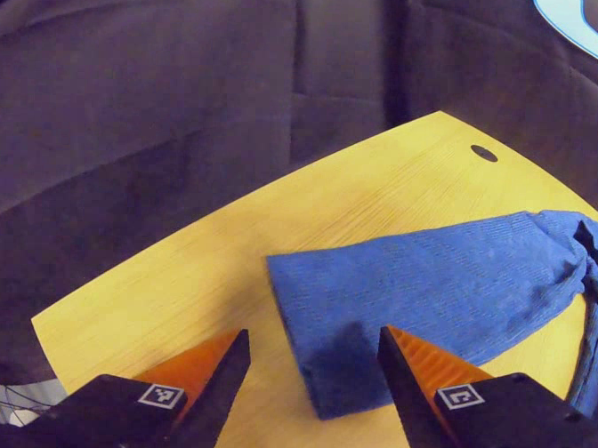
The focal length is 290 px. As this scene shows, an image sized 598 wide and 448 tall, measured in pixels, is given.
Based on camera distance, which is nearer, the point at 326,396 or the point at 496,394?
the point at 496,394

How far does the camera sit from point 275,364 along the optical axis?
0.148 metres

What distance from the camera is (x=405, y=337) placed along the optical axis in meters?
0.121

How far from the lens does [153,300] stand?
173 millimetres

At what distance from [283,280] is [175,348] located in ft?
0.293

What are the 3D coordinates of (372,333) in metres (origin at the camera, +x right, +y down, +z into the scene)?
(0.046, 0.079, 0.163)

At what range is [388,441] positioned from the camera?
11.0cm

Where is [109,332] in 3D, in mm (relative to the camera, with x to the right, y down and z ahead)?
(-132, 83, 150)

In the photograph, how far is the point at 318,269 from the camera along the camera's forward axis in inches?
7.75

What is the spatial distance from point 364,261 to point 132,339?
176mm

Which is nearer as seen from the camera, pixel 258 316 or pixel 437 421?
pixel 437 421

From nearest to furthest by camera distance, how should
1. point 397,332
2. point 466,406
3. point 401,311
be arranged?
point 466,406, point 397,332, point 401,311

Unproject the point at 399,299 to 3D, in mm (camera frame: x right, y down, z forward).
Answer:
(69, 59, 182)

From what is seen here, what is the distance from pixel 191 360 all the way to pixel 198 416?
0.036 m

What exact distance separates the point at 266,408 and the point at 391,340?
0.272 feet

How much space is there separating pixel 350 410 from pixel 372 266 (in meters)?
0.115

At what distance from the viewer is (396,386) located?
10.1 cm

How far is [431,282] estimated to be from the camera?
0.192 m

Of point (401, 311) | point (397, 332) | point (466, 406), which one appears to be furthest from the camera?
point (401, 311)

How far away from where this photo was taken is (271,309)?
6.90 inches

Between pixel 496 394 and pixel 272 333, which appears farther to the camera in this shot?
pixel 272 333

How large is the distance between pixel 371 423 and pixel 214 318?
4.81 inches

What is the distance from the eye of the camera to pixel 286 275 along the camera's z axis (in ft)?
0.632
